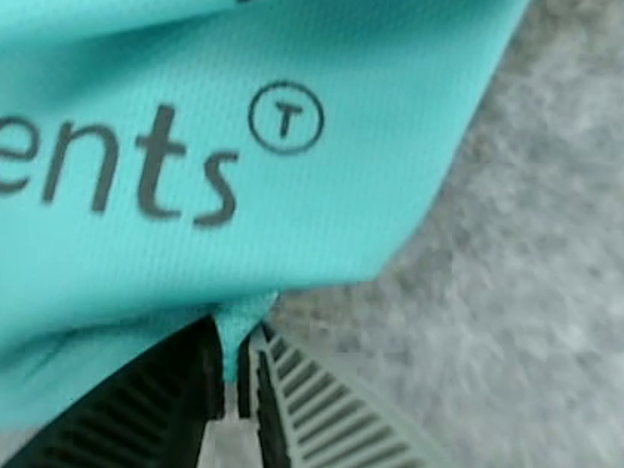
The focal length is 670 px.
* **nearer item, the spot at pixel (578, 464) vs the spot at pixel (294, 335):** the spot at pixel (294, 335)
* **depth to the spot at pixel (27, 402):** 12.2 centimeters
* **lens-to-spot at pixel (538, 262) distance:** 13.0 centimeters
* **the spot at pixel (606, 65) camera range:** 11.9 centimeters
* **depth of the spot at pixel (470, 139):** 12.0 centimeters
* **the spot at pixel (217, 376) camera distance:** 12.1 centimeters
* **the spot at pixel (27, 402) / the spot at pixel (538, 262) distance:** 9.8 centimeters
